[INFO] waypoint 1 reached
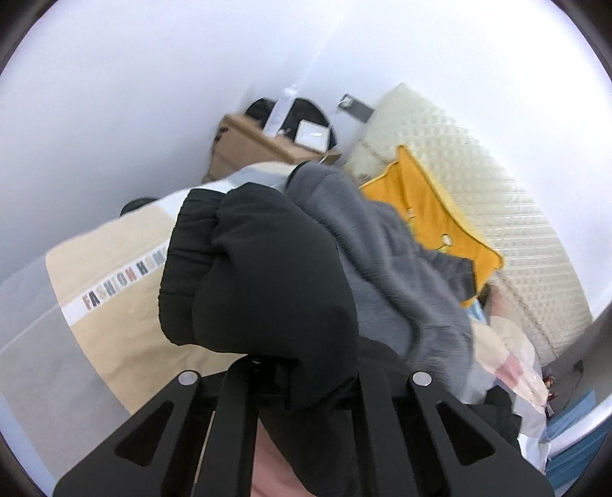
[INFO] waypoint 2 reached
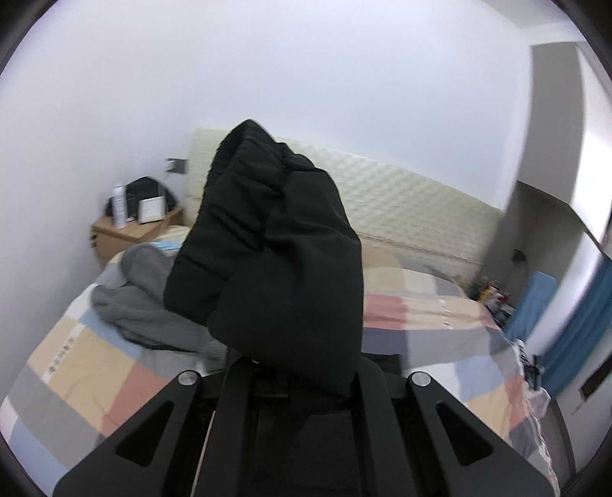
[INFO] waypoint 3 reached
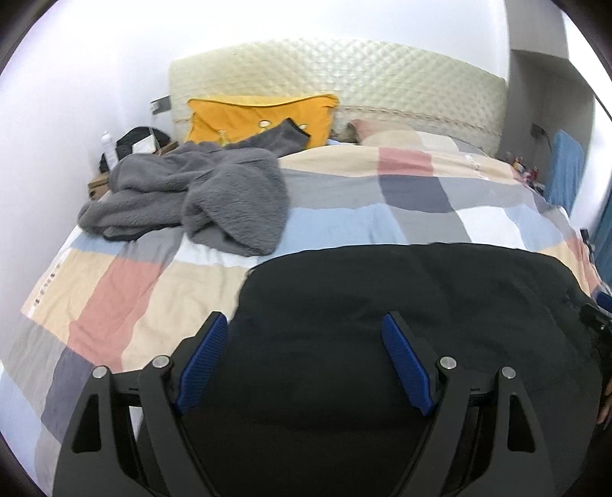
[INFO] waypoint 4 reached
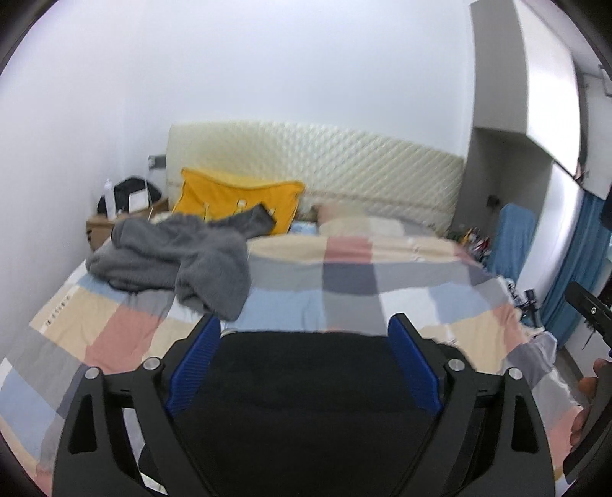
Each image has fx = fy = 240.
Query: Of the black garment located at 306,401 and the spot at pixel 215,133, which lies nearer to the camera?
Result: black garment located at 306,401
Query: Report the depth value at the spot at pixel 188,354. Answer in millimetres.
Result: 76
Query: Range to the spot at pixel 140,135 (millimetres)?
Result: 1088
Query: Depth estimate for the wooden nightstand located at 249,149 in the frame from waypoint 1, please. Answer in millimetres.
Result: 790
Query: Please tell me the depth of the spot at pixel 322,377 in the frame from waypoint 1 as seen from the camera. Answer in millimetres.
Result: 69
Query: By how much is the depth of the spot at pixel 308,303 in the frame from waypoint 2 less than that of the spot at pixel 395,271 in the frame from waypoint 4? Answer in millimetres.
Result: 698
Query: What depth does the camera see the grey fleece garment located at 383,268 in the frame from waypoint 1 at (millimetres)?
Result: 400
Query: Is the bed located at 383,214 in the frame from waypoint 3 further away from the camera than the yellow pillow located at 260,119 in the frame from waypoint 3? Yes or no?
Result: No.
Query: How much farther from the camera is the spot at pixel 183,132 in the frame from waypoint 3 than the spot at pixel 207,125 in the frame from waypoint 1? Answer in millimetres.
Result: 171
